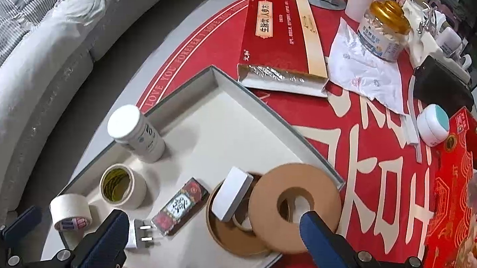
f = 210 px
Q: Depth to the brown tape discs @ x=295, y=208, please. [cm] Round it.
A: 19 cm
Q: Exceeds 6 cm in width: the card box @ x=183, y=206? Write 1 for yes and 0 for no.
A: 0
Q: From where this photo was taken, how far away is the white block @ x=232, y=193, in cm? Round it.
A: 18 cm
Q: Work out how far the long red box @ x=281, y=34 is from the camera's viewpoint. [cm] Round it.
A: 27 cm
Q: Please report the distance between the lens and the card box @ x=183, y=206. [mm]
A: 201 mm
